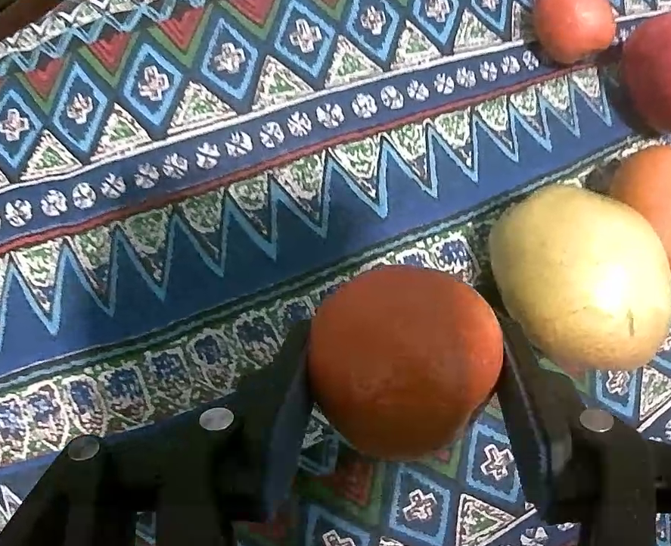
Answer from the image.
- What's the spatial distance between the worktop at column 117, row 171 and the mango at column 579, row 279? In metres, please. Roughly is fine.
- Approx. 0.18 m
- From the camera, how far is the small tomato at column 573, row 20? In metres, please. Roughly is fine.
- Approx. 0.18 m
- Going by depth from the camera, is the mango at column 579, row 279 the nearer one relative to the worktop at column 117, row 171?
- Yes
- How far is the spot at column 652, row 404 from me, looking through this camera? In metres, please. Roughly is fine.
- Approx. 0.18 m
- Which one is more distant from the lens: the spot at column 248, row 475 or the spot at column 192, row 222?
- The spot at column 192, row 222
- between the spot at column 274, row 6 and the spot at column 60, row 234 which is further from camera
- The spot at column 274, row 6
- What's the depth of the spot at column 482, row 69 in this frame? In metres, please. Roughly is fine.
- Approx. 0.21 m
